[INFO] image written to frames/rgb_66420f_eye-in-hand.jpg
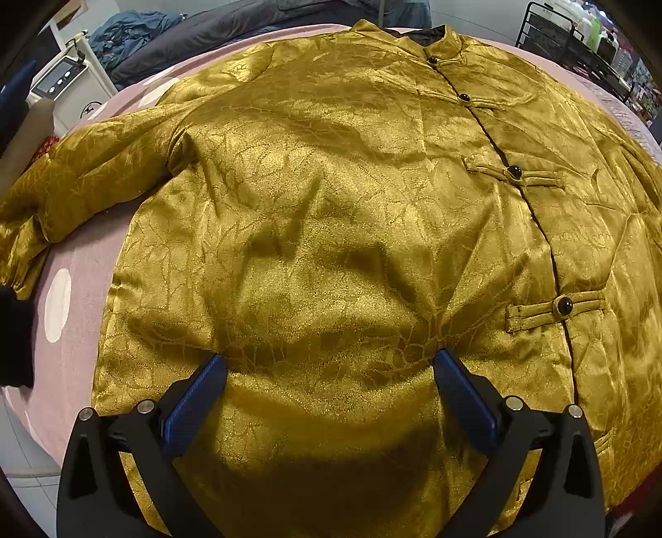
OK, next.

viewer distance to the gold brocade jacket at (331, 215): 4 in
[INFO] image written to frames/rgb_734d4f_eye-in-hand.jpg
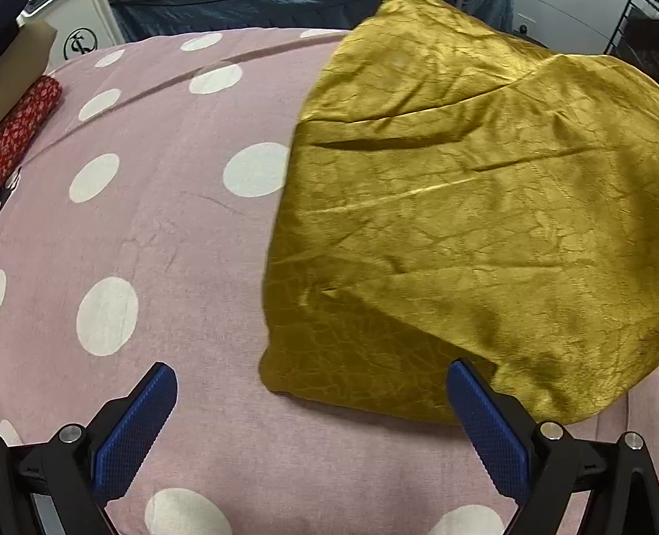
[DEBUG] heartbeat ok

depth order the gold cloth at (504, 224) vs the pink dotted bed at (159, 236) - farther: The pink dotted bed
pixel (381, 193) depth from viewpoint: 7 in
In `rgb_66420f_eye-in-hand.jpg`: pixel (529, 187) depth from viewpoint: 5 in
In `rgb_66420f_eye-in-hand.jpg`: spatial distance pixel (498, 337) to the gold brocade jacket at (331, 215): 4 in
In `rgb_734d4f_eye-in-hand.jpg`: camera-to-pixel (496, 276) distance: 6 in
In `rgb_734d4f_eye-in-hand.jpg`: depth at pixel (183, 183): 12 in
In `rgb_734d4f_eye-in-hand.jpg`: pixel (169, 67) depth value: 16 in
